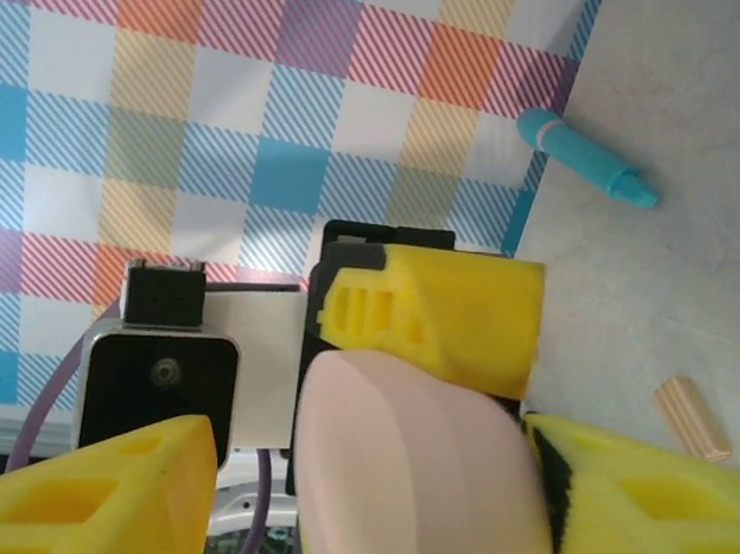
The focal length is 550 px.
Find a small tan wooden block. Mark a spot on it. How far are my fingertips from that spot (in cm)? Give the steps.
Where the fingertips would meet: pixel (364, 443), depth ≈ 9.3 cm
Small tan wooden block: pixel (693, 418), depth ≈ 38.2 cm
Forward = object depth - fingertip depth = 38.2 - 9.3 = 28.9 cm
Right of the fingertips ≈ 23.6 cm
Down from the fingertips ≈ 9.3 cm
Straight-line distance = sqrt(forward^2 + right^2 + down^2) = sqrt(28.9^2 + 23.6^2 + 9.3^2) = 38.5 cm
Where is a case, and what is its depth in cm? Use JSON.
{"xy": [404, 472], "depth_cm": 7.0}
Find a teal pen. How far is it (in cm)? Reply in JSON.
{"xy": [586, 162], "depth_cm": 52.6}
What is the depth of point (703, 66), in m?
0.443
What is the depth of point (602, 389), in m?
0.494
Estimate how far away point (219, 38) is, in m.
0.618
